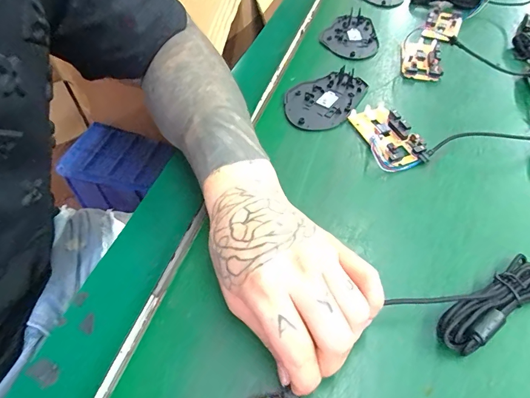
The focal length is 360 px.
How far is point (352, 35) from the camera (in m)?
0.486
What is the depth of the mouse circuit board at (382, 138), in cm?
36.0
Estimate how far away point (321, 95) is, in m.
0.394
